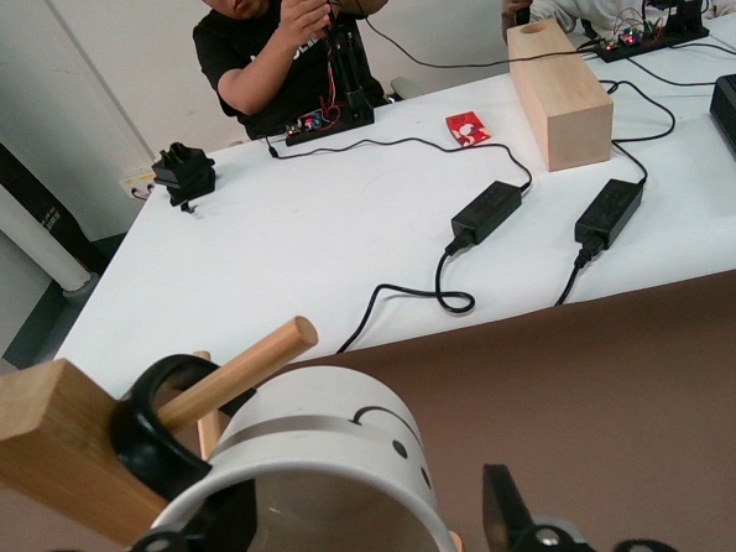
Operator: If the wooden block at x=58, y=461 were turned to face the cup, would it be facing to the right or left in the photo?
(A) left (B) right
Robot: B
Operator: If I crop the image to keep only what lies right of the gripper, will the wooden block at x=58, y=461 still be in the crop?
(A) no (B) yes
Robot: A
